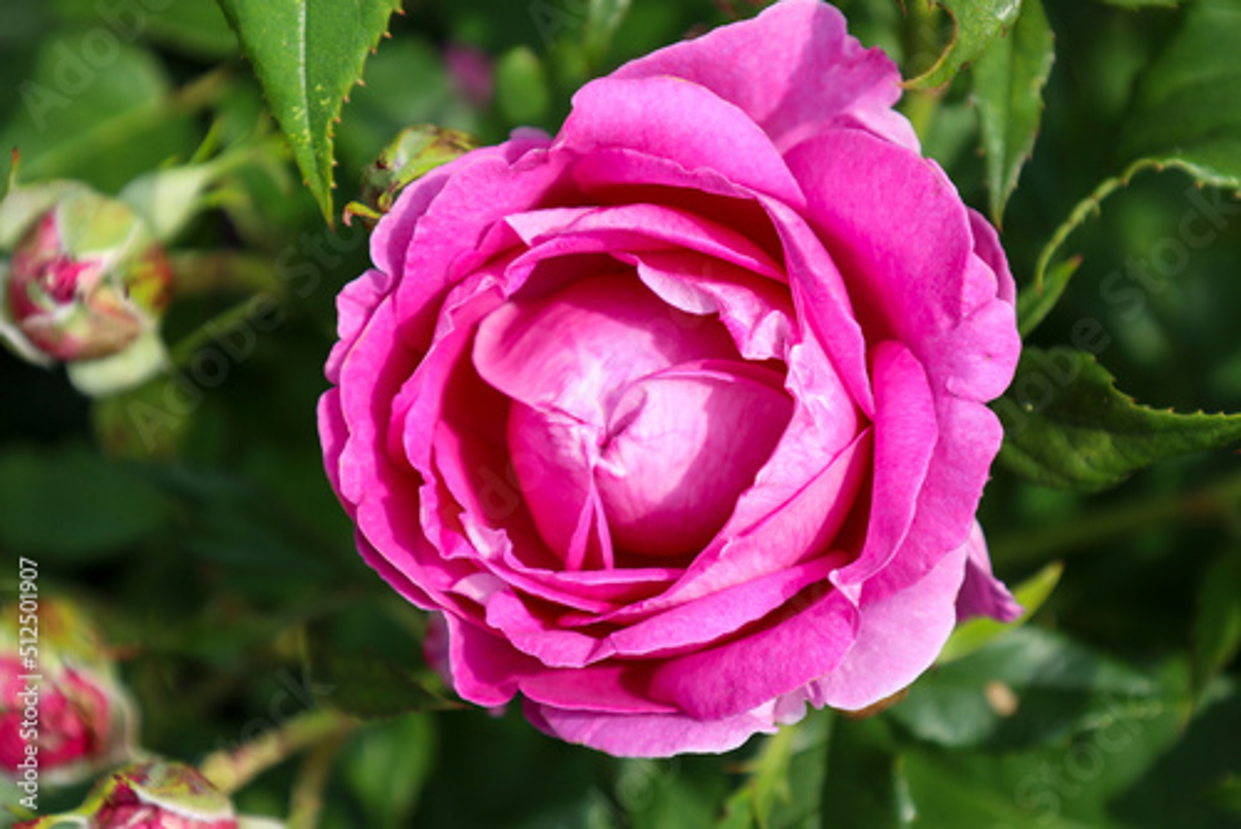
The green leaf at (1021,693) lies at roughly 27.5 cm from the camera.
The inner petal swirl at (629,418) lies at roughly 21.7 cm from the camera.
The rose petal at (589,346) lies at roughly 21.9 cm from the camera.
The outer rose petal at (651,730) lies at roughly 20.9 cm from the camera.
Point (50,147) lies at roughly 33.8 cm from the camera.
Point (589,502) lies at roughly 21.2 cm from the camera.
